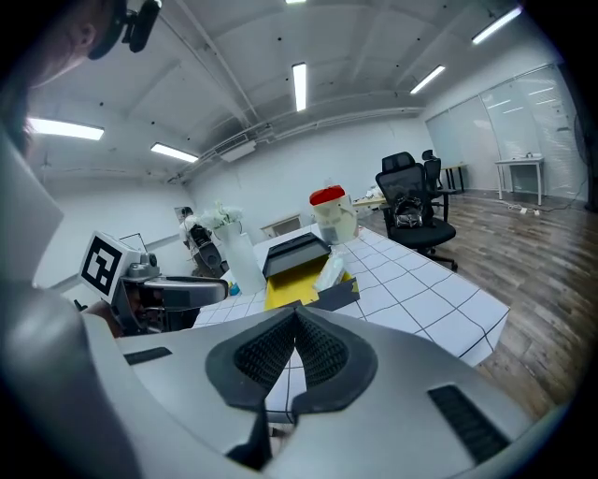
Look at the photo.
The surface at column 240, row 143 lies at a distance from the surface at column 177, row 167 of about 1.9 metres.
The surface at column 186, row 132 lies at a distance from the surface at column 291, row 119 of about 2.6 metres.
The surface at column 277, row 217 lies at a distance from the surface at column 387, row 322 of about 3.9 metres.
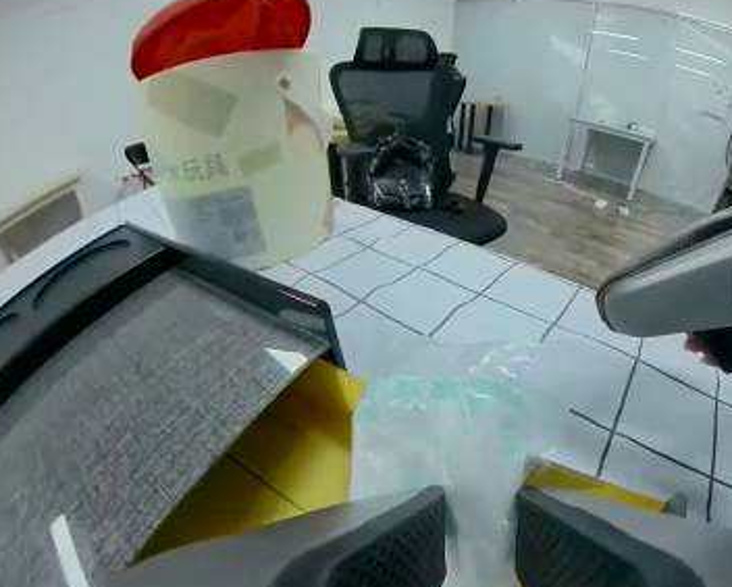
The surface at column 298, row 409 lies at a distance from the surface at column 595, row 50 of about 4.9 metres.
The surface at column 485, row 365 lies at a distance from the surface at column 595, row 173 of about 4.4 metres.
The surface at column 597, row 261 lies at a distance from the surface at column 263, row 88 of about 2.2 metres.
